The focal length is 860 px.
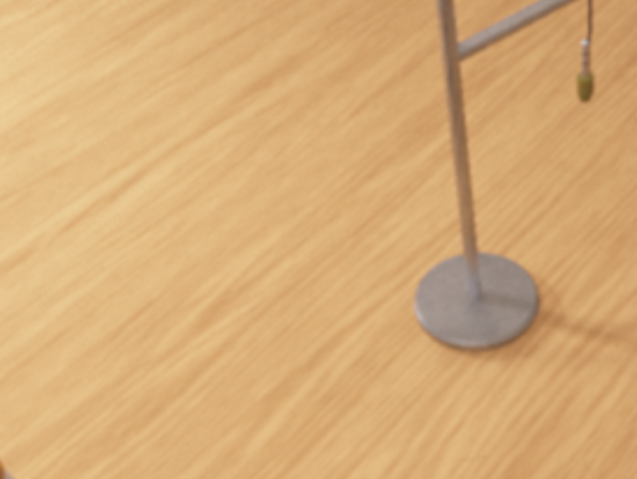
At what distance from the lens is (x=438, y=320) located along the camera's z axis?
71.9 centimetres

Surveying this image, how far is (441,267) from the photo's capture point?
76.1 centimetres

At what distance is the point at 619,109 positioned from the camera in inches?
34.97

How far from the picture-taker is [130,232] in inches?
35.34
